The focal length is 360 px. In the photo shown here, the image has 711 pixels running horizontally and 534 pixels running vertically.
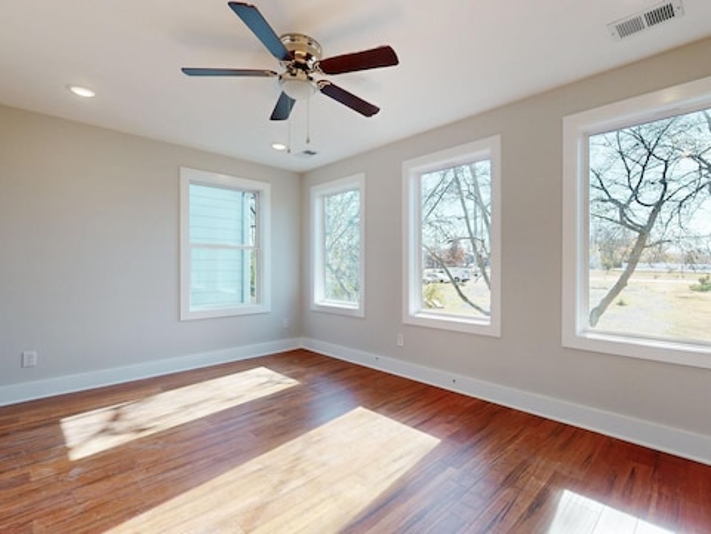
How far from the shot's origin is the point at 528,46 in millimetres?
2226

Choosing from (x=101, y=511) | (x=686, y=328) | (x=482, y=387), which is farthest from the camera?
(x=482, y=387)

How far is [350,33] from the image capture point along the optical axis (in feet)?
7.09

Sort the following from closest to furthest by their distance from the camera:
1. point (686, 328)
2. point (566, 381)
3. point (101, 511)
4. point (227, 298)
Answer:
point (101, 511), point (686, 328), point (566, 381), point (227, 298)

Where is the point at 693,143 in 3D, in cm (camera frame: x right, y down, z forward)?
(222, -81, 221)

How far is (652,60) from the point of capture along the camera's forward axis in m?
2.27

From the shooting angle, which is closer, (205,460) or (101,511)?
(101,511)

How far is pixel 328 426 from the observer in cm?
275

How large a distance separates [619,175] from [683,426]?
1.73m

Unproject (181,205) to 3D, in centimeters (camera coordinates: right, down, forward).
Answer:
(-196, -70, 427)

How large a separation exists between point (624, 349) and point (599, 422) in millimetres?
567

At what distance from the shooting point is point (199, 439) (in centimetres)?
261

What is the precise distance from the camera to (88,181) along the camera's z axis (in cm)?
373

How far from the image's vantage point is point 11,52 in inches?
99.7

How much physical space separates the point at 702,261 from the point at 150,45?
381 centimetres

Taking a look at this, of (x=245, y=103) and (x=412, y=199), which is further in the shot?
(x=412, y=199)

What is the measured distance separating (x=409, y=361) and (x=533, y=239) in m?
1.82

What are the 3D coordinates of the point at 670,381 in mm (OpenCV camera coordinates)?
(2054, 747, 2201)

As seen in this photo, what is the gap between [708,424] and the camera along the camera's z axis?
206cm

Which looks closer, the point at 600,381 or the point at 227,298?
the point at 600,381

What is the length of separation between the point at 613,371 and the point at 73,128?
512 cm

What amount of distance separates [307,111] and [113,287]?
2.66 meters

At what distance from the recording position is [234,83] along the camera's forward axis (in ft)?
9.16
